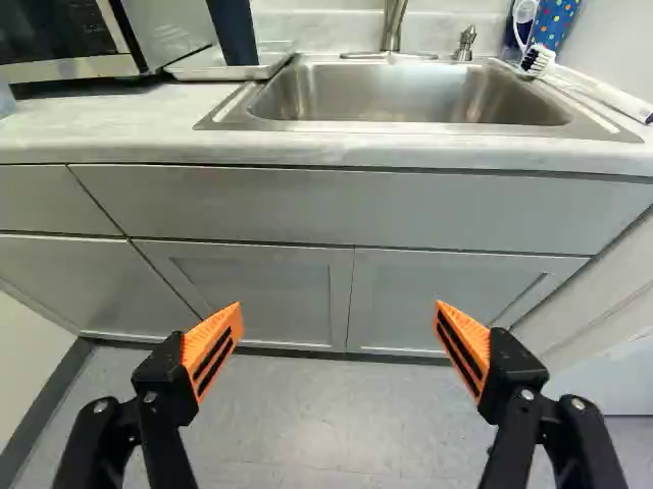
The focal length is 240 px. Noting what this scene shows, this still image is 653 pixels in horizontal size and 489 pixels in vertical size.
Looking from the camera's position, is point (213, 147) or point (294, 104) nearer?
point (213, 147)

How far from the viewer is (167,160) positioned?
343mm

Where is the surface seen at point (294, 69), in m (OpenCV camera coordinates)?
(-0.103, -0.454, 0.598)

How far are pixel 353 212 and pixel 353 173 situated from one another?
2.89 inches

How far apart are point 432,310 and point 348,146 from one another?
50.6 cm

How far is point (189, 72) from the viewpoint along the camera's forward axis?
492mm

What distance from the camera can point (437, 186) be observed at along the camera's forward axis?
1.158ft

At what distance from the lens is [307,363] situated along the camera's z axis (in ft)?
3.018

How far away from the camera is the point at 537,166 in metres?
0.321

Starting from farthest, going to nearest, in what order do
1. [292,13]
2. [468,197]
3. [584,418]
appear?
[292,13] > [468,197] > [584,418]

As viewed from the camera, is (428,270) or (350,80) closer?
(428,270)

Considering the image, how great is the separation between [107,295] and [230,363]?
1.480 ft

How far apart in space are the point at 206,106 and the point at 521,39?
808 mm

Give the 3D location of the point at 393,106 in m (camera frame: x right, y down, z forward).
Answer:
(0.158, -0.408, 0.672)

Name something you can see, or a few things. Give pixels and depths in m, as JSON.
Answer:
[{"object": "white tray", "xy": [208, 69], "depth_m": 0.488}, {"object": "dark blue cup", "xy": [233, 33], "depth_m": 0.474}, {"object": "sink", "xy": [409, 93], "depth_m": 0.649}]

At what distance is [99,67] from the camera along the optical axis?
433 mm

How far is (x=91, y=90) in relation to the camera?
19.61 inches

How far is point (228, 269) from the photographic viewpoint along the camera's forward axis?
547 millimetres
